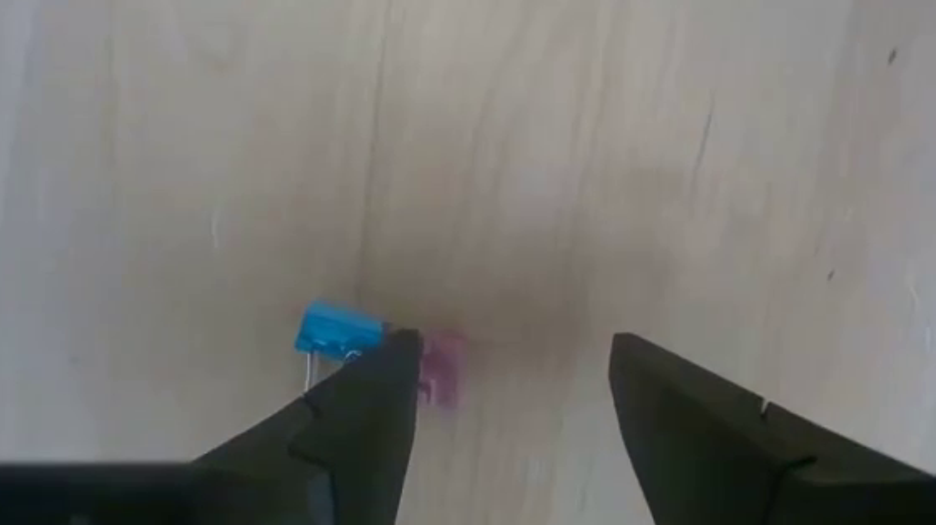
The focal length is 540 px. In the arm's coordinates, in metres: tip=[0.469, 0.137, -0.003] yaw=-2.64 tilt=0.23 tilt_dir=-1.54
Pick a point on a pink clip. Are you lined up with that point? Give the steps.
Pink clip: pixel (438, 367)
Where the gripper would land: (517, 370)
Error right in the image ≈ -0.016 m
Error up in the image ≈ 0.002 m
Image right, in the arm's axes = (cos(yaw), sin(yaw)) = (cos(-2.64), sin(-2.64)) = (-0.877, -0.481)
Image up, in the arm's axes = (-sin(yaw), cos(yaw)) = (0.481, -0.877)
Move = error right × image right + error up × image up = -0.016 × (-0.877, -0.481) + 0.002 × (0.481, -0.877) = (0.015, 0.006) m
Target = tip + move = (0.469, 0.137) + (0.015, 0.006) = (0.484, 0.143) m
Distance to move = √(0.015² + 0.006²) = 0.016 m
Lined up (within 0.02 m)? 0.016 < 0.02, so yes
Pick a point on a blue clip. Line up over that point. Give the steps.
Blue clip: pixel (338, 333)
Where the gripper would land: (517, 370)
Error right in the image ≈ -0.035 m
Error up in the image ≈ 0.010 m
Image right, in the arm's axes = (cos(yaw), sin(yaw)) = (cos(-2.64), sin(-2.64)) = (-0.877, -0.481)
Image up, in the arm's axes = (-sin(yaw), cos(yaw)) = (0.481, -0.877)
Move = error right × image right + error up × image up = -0.035 × (-0.877, -0.481) + 0.010 × (0.481, -0.877) = (0.036, 0.008) m
Target = tip + move = (0.469, 0.137) + (0.036, 0.008) = (0.505, 0.145) m
Distance to move = √(0.036² + 0.008²) = 0.037 m
Lined up to begin with (within 0.02 m)? 0.037 ≥ 0.02, so no
